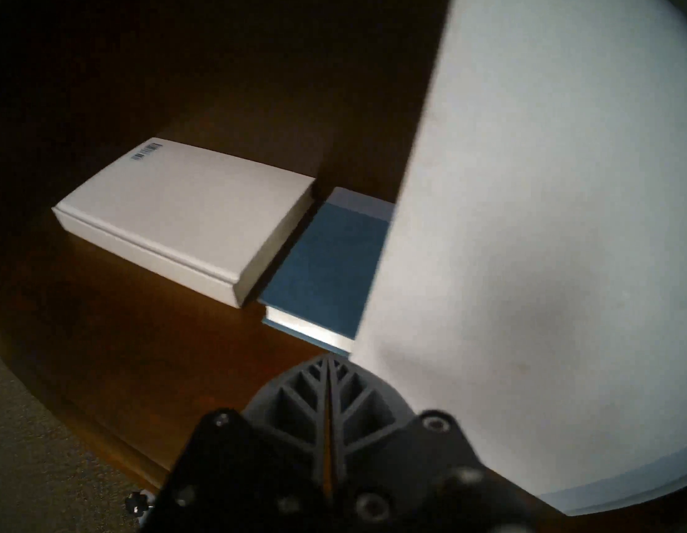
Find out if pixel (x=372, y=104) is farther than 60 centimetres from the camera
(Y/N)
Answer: N
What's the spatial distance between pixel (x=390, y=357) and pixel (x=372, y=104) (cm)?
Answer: about 20.9 centimetres
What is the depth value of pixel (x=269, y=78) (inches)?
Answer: about 10.3 inches
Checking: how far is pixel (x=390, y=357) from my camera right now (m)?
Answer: about 0.145 metres
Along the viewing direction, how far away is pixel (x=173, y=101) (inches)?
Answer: about 12.3 inches
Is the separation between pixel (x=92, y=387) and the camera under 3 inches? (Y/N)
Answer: N
